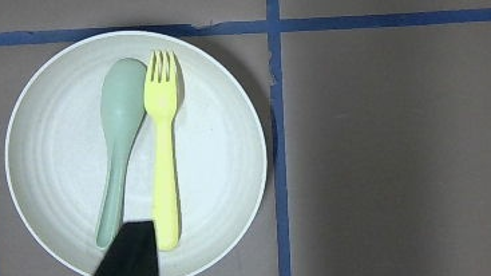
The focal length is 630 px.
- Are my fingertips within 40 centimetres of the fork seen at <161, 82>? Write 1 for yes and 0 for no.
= 1
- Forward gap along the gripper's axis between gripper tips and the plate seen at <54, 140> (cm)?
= 31.9
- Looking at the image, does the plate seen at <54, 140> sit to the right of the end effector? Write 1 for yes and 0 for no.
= 0
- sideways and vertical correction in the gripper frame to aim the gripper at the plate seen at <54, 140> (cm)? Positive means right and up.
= (-21.0, -7.4)
